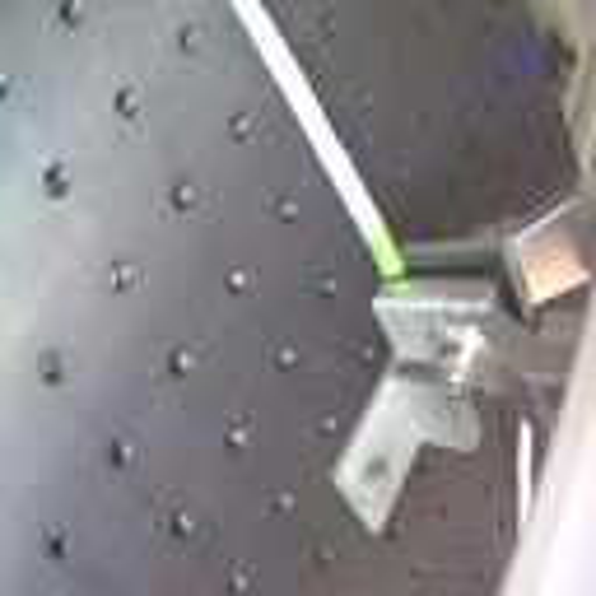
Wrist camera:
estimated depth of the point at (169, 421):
13 centimetres
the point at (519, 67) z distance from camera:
25 centimetres
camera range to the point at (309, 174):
16 centimetres
